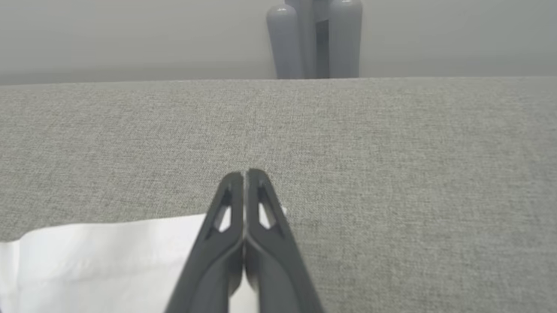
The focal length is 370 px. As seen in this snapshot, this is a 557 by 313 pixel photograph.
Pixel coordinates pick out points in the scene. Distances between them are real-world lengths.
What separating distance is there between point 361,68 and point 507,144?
0.38m

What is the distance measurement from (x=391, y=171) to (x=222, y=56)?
39.9 centimetres

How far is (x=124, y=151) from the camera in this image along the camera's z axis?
7.56 inches

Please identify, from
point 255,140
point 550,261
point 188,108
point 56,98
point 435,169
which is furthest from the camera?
point 56,98

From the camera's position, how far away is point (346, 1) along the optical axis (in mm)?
441

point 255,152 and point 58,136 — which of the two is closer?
point 255,152

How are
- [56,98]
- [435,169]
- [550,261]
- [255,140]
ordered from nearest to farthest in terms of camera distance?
[550,261], [435,169], [255,140], [56,98]

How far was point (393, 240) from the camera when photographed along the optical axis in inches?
5.75

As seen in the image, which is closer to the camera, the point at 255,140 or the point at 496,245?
the point at 496,245

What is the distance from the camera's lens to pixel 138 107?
221 mm

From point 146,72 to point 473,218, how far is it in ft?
1.67

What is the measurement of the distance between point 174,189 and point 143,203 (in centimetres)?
1.5

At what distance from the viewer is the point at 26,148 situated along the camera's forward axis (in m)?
0.20

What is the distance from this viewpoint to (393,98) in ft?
0.66

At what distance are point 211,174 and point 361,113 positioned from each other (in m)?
0.08

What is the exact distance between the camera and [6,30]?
506 millimetres

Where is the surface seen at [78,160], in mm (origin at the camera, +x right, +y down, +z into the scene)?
(-108, 2, 192)

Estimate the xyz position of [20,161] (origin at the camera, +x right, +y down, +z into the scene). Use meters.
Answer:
(-0.146, 0.003, 0.196)

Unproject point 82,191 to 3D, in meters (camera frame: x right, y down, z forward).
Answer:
(-0.098, 0.017, 0.177)

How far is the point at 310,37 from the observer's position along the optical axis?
480 millimetres

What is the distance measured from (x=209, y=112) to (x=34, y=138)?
4.26 inches

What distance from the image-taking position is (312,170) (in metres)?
0.17
